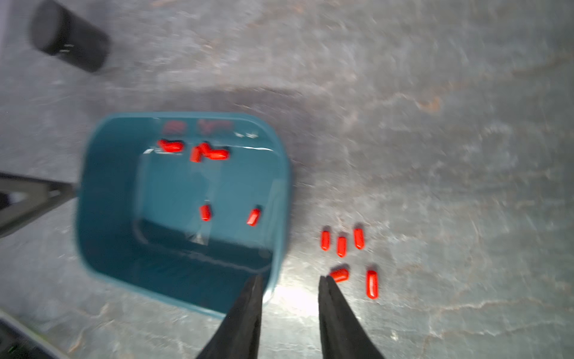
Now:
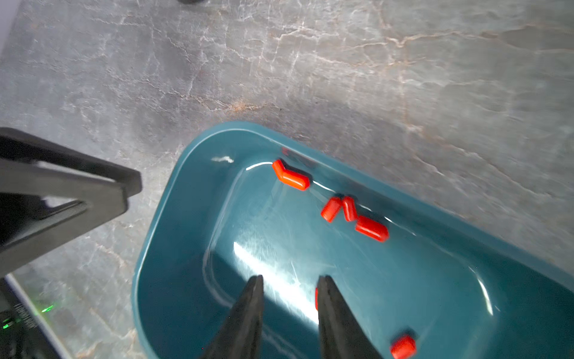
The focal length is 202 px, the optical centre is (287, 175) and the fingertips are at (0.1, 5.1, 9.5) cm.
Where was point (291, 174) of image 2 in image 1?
[170, 144]
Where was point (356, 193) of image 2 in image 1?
[205, 137]
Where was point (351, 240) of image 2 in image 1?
[213, 168]
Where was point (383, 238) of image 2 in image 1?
[226, 157]
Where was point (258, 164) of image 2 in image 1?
[152, 149]
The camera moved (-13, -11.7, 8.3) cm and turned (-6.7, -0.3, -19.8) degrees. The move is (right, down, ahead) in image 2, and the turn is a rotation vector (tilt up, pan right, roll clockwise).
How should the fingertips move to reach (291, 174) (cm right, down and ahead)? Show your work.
In image 1: (170, 144)
Lens distortion: small
With the camera's turn undone = (170, 144) rotated by (6.7, 0.3, 19.8) degrees = (189, 80)
Parallax in x = 189 - 291 = -102 px
Pixels from centre = 189 - 287 = -98 px
Depth = (focal length · move right - pixels from centre · move ahead) / parallax = (202 · (-13) - (-98) · 8.3) / (-102) = (-2626 - (-813.4)) / (-102) = -1812.6 / (-102) = 17.8 cm
Right of the camera = (x - centre x) · depth / focal length = (291 - 287) · 17.8 / 202 = 0.4 cm
Down from the camera = (y - centre y) · depth / focal length = (174 - 175) · 17.8 / 202 = -0.1 cm
Offset = (right, down, depth) - fingertips = (0.4, -0.1, 17.8) - (0.1, 5.1, 9.5) = (0.3, -5.2, 8.3) cm
Between the fingers? no
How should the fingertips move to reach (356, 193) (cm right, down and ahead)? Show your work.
In image 1: (205, 137)
Lens distortion: small
With the camera's turn undone = (205, 137) rotated by (6.7, 0.3, 19.8) degrees = (226, 86)
Parallax in x = 226 - 356 = -130 px
Pixels from centre = 226 - 287 = -61 px
Depth = (focal length · move right - pixels from centre · move ahead) / parallax = (202 · (-13) - (-61) · 8.3) / (-130) = (-2626 - (-506.3)) / (-130) = -2119.7 / (-130) = 16.3 cm
Right of the camera ≈ 5.6 cm
Down from the camera ≈ 1.3 cm
Offset = (right, down, depth) - fingertips = (5.6, 1.3, 16.3) - (0.1, 5.1, 9.5) = (5.5, -3.8, 6.8) cm
Between the fingers? no
